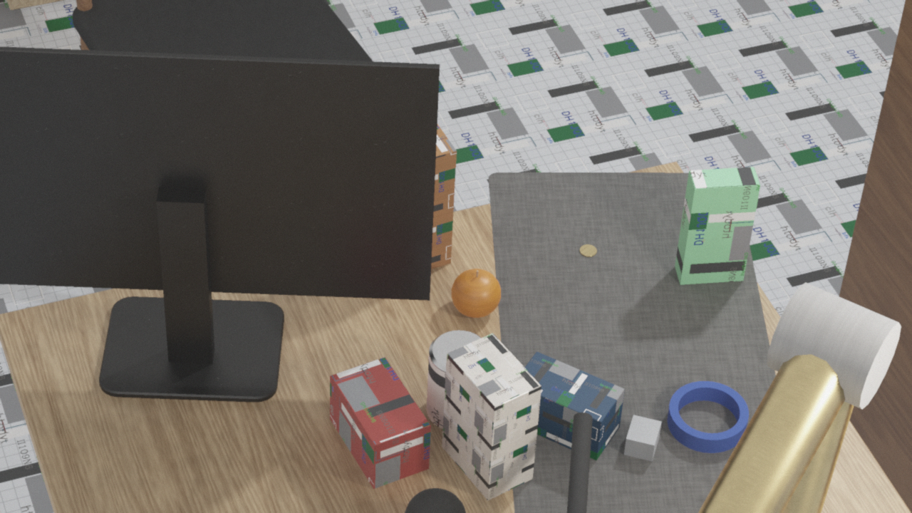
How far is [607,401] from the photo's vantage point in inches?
103.38

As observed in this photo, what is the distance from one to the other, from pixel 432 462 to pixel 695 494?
1.039 feet

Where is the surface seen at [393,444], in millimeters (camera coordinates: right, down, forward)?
(-73, 220, 2566)

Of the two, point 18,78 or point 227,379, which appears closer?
point 18,78

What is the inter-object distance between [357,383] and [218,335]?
238 millimetres

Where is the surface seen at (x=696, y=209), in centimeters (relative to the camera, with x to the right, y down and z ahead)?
(30.5, -5.9, 278.5)

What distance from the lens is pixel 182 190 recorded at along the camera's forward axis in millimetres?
2556

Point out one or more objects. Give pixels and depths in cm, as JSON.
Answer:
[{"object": "block", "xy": [643, 437], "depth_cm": 264.1}, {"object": "monitor", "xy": [213, 199], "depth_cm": 257.3}]

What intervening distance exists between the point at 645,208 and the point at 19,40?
2117mm

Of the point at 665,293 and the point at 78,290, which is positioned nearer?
the point at 665,293

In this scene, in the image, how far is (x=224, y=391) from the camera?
8.843 feet

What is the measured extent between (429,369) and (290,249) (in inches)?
8.70

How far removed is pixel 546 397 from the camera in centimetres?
262.7

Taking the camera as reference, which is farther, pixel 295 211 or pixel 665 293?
pixel 665 293

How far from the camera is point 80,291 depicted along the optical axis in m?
4.14

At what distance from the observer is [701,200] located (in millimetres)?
2775

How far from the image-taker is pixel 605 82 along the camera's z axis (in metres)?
4.66

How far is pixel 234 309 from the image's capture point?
2.80 metres
